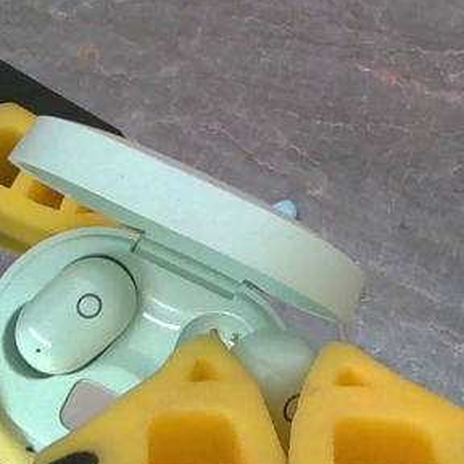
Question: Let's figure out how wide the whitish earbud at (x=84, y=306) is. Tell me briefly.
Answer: That'd be about 1.5 centimeters.

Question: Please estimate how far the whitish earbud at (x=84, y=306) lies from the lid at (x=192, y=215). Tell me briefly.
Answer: About 3.5 centimeters.

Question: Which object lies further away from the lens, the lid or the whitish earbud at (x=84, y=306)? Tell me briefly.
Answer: That would be the whitish earbud.

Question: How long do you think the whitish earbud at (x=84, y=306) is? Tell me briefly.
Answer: My estimate is 2.2 centimeters.

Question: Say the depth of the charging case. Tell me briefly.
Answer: Roughly 8.9 centimeters.

